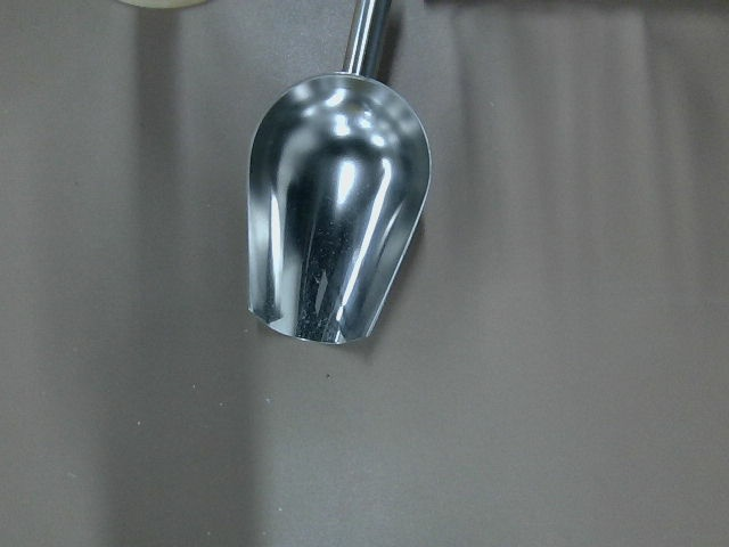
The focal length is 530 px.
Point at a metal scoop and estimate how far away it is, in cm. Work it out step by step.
Location: (338, 210)
Edge pixels: (250, 172), (429, 172)
Span in the image = 429 - 250 = 179 px
Real span ≈ 9.6 cm
Distance from the camera = focal length × real span / span in the image = 530 × 9.6 / 179 = 28.4 cm
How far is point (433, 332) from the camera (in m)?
0.318
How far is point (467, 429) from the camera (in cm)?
31.6
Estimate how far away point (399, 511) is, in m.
0.312
